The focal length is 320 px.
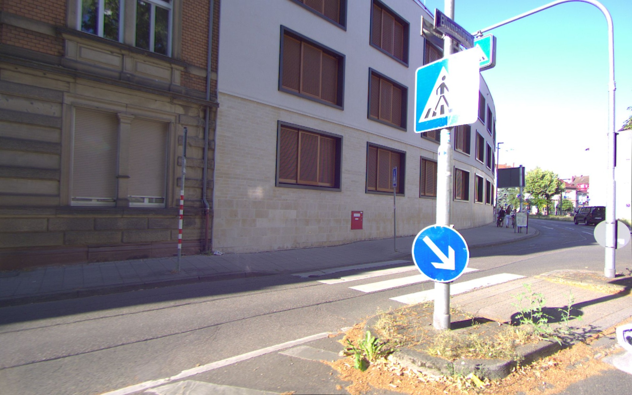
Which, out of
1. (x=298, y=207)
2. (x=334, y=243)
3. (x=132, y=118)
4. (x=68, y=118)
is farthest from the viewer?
(x=334, y=243)

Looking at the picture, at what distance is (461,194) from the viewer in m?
22.2

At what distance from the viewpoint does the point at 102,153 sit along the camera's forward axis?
7.78 m

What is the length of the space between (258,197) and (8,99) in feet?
19.6

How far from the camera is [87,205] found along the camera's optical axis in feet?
24.2

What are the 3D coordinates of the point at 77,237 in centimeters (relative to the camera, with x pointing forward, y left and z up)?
(728, 541, -82)

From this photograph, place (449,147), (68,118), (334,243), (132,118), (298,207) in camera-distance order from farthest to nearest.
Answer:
(449,147) > (334,243) > (298,207) > (132,118) > (68,118)

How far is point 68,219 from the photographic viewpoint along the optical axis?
716cm

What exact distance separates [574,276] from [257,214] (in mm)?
7992

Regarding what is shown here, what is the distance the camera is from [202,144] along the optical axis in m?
9.00

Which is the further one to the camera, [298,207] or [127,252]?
[298,207]

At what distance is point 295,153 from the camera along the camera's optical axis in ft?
37.1

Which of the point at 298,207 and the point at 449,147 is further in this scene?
the point at 449,147

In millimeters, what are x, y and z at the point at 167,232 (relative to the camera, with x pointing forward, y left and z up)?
(8476, 3939, -822)

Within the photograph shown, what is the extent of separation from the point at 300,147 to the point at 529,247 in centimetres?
925

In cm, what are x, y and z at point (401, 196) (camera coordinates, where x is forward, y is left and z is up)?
(1549, -396, 18)

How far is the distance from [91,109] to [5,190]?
2352 mm

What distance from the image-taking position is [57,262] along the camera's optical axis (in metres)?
6.98

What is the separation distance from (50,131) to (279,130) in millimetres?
5992

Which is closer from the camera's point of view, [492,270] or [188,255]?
[492,270]

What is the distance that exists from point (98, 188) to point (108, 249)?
1420 mm

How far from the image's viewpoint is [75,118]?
7.45 meters

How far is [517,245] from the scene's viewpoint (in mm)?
12890
